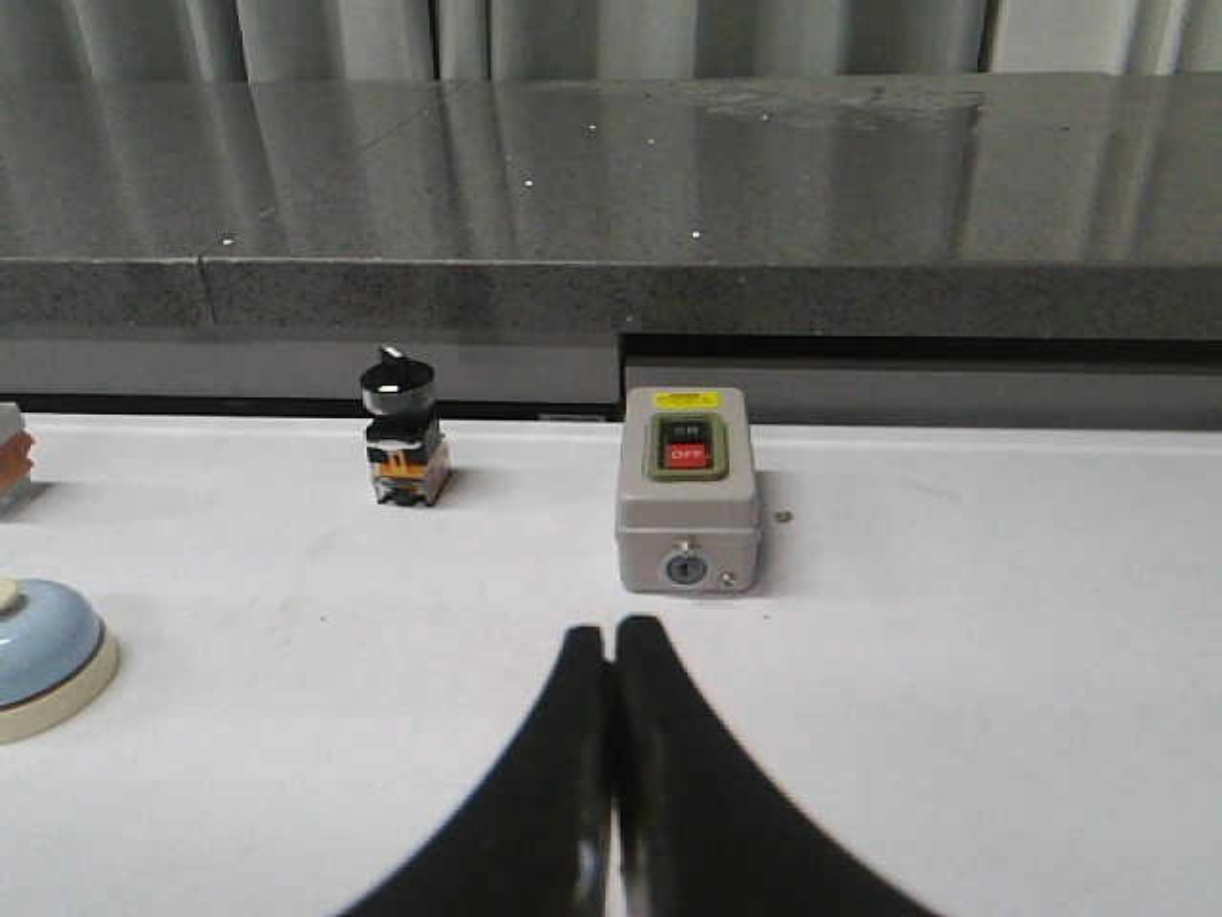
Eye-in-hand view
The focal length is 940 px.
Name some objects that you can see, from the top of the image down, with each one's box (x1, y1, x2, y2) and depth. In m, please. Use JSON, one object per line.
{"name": "black and orange bottle", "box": [361, 346, 451, 506], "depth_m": 0.445}
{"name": "gray switch box", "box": [615, 388, 762, 592], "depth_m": 0.374}
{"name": "blue and beige disc", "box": [0, 579, 118, 743], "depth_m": 0.339}

